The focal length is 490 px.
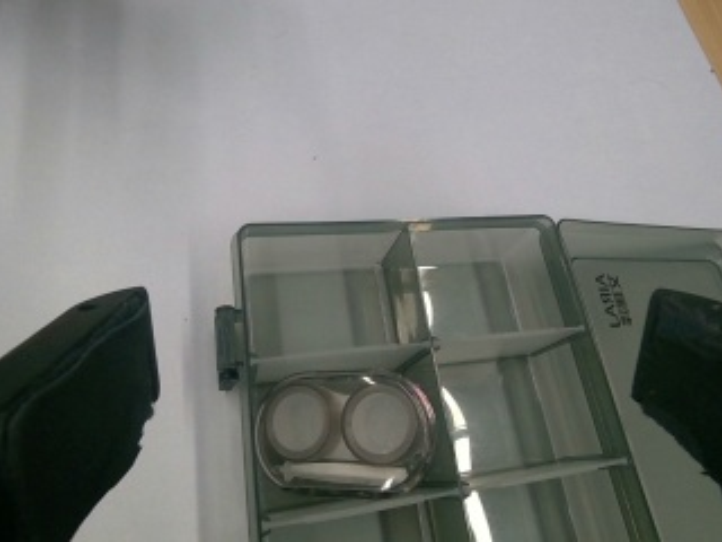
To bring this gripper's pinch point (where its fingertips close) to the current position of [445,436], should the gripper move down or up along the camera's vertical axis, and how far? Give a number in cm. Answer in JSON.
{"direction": "down", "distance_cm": 4.9}

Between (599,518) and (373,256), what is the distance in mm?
142

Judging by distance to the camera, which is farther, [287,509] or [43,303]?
[43,303]

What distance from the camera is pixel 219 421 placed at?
0.186 meters

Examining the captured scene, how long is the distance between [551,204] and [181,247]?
189 mm

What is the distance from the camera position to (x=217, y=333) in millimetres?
170

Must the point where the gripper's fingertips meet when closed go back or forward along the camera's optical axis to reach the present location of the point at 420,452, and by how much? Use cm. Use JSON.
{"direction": "forward", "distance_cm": 4.8}

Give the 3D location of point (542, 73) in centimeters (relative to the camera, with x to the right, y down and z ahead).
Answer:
(11.2, -12.1, 30.2)

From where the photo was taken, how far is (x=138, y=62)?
0.239 meters

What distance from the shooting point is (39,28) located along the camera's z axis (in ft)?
0.765

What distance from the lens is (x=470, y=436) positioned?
0.205 metres

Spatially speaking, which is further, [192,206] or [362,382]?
[192,206]

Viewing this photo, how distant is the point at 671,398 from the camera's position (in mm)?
81

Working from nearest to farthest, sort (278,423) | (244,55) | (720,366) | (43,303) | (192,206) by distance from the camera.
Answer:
(720,366)
(278,423)
(43,303)
(192,206)
(244,55)

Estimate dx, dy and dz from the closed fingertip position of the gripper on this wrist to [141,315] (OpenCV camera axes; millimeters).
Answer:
(-43, 1, -32)

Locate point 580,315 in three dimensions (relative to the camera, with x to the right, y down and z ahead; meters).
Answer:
(0.085, 0.017, 0.191)

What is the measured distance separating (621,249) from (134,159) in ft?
0.758

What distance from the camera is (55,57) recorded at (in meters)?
0.229

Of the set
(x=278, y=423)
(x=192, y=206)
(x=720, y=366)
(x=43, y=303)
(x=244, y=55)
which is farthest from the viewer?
(x=244, y=55)

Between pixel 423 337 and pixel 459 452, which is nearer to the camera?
pixel 423 337

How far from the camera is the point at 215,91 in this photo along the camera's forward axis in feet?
0.796

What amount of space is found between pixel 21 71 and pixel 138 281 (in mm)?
120

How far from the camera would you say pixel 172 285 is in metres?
0.202

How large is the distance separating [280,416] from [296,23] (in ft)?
0.708

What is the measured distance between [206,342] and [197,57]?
149mm

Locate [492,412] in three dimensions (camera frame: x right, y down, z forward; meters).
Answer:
(0.056, 0.060, 0.211)

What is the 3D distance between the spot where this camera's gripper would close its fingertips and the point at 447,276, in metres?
0.123
